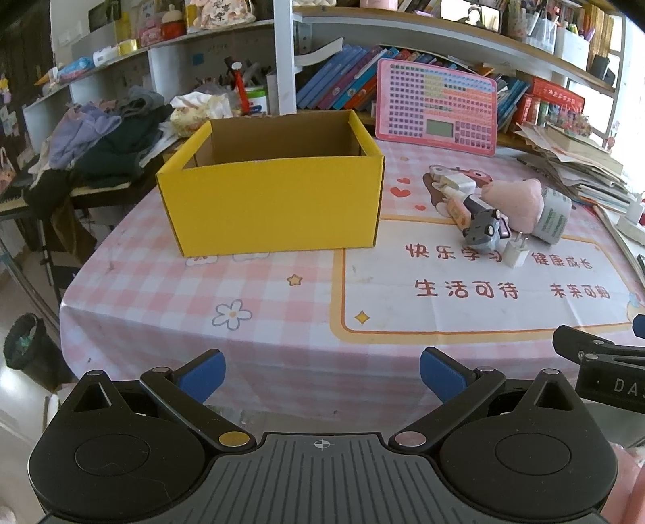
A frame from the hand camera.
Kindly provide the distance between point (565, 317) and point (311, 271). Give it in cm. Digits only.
32.0
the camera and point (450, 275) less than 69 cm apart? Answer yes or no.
yes
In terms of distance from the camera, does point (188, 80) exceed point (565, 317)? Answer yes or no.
yes
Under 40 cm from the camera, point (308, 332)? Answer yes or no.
yes
